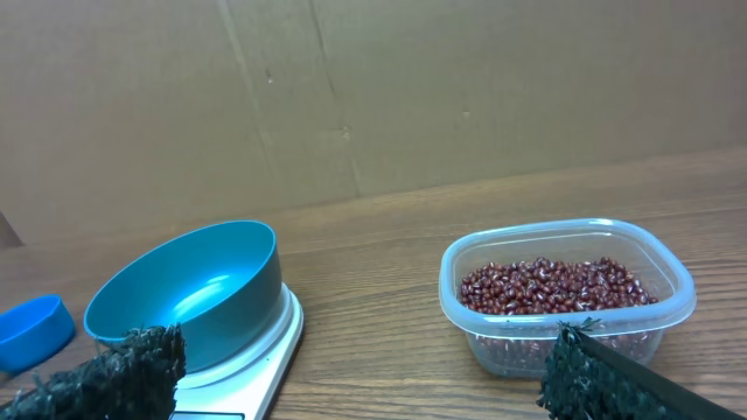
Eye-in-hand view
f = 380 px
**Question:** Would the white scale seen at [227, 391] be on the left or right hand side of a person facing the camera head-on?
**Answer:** right

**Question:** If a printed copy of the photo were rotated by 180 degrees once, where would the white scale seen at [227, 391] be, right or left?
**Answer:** right

